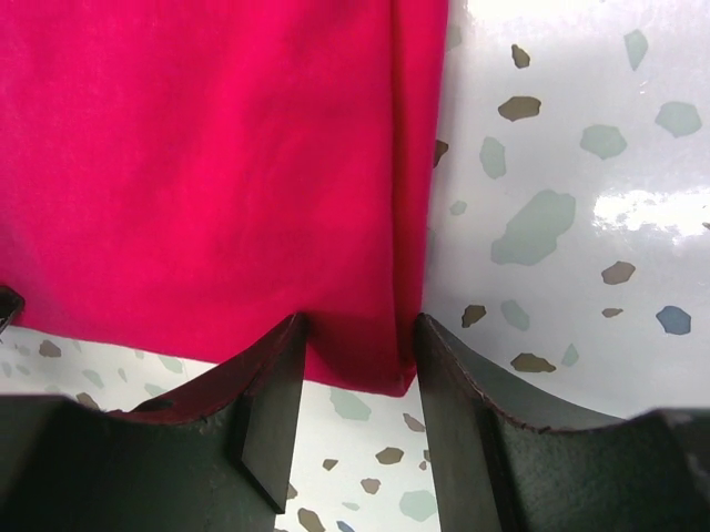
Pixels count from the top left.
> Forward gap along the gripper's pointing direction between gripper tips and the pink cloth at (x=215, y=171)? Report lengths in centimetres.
~2.6 cm
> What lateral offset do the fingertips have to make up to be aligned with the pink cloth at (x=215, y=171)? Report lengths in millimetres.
Left: 43 mm
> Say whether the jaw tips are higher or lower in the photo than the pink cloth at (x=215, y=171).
Lower
